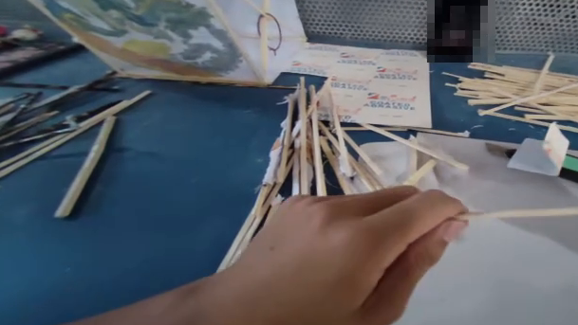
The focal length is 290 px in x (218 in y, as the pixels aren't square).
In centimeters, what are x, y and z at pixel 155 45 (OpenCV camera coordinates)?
(-15.6, -19.4, 41.3)

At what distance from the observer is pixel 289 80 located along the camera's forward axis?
45.1cm

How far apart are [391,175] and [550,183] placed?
0.504 ft

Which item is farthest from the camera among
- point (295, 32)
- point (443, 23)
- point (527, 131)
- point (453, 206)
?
point (295, 32)

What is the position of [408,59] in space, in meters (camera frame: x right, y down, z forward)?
(0.193, -0.232, 0.444)

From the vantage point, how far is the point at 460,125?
0.990ft

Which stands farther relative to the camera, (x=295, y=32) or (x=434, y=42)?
(x=295, y=32)

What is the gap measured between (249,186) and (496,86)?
35.5 cm

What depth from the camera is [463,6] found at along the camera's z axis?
1.274 feet

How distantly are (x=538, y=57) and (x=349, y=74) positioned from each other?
1.125 feet

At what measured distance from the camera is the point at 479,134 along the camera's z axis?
28.7 cm

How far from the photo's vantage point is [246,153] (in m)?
0.350

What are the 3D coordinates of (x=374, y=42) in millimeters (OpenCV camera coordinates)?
(151, -297, 503)

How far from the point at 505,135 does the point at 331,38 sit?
0.406 m

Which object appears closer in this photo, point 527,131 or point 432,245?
point 432,245

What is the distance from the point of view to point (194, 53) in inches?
16.34

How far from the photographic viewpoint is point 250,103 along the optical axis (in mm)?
419

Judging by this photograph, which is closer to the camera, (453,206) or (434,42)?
(453,206)

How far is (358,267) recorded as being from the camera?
116 millimetres

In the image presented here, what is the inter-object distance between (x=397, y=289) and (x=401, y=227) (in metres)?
0.036

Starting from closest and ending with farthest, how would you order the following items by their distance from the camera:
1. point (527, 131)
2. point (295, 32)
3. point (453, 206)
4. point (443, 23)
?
1. point (453, 206)
2. point (527, 131)
3. point (443, 23)
4. point (295, 32)

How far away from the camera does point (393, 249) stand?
0.386 ft

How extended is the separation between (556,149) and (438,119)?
136 millimetres
